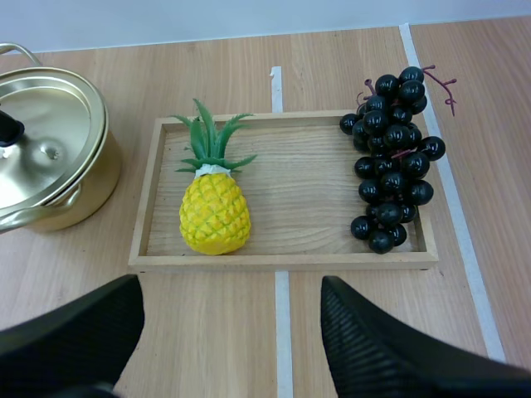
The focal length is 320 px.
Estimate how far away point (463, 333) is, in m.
0.26
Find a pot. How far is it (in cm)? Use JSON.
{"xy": [60, 152], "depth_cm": 27.7}
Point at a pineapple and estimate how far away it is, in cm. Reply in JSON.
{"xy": [214, 211], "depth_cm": 24.8}
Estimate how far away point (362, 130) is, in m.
0.29
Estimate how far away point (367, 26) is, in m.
0.41
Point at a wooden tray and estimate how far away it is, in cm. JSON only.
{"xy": [299, 186], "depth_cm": 31.6}
